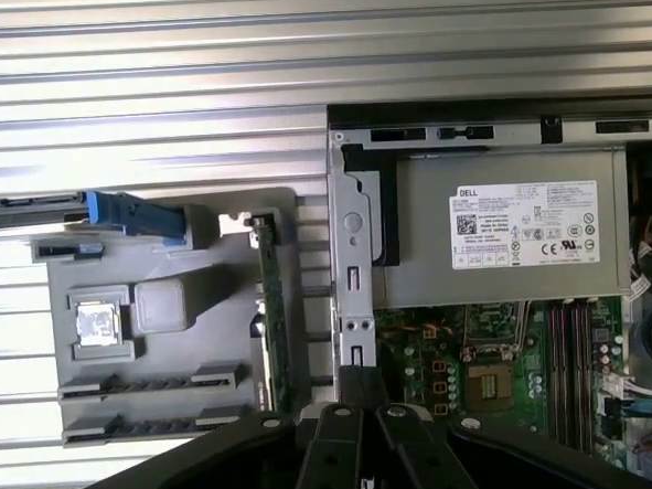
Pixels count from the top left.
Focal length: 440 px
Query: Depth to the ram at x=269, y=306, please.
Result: 0.306 metres.
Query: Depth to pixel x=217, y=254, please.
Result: 0.372 metres.
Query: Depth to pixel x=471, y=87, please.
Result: 0.374 metres.
